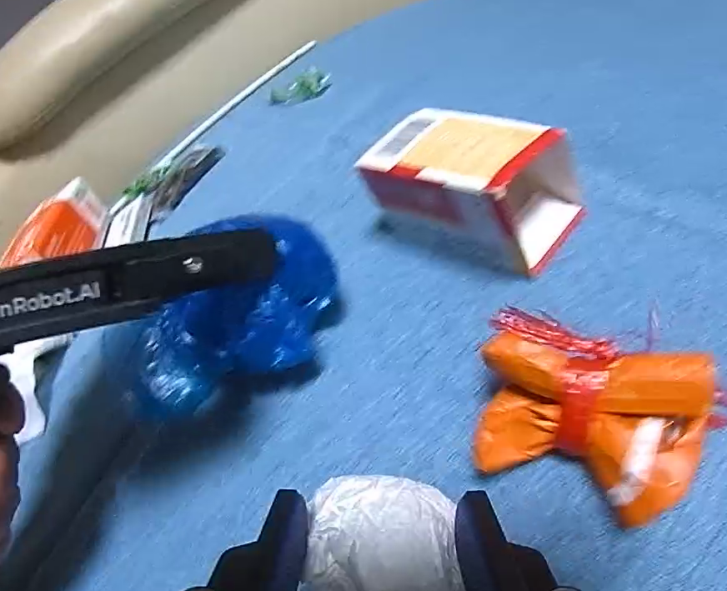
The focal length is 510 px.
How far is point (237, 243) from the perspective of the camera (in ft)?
0.530

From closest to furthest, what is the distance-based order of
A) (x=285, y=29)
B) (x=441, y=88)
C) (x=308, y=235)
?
(x=308, y=235), (x=441, y=88), (x=285, y=29)

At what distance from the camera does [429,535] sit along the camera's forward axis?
0.336 ft

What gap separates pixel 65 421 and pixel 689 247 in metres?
0.342

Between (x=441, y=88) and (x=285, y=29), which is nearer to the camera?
(x=441, y=88)

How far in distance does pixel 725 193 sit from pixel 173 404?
0.861ft

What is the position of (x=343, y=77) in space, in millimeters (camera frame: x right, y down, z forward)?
(-19, -205, 452)

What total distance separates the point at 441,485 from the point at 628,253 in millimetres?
115

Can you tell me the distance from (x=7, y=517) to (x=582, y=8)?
1.717 feet

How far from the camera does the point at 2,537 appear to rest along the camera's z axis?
0.130 m

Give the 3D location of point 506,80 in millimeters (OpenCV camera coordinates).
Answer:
(96, -151, 323)

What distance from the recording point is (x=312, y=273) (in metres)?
0.196

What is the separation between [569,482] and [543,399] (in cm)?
2.6

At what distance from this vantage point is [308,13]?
60.4 centimetres

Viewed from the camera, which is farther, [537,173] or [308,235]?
[308,235]

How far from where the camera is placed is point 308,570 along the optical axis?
0.102 m

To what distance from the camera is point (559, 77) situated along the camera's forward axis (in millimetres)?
300

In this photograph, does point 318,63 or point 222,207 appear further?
point 318,63

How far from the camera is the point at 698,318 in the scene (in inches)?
5.91

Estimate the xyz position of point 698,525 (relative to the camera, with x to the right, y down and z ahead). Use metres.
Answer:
(0.092, 0.060, 0.108)

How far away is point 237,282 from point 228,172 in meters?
0.272

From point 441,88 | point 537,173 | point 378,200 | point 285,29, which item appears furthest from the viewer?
point 285,29

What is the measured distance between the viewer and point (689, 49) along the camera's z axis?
27.3cm
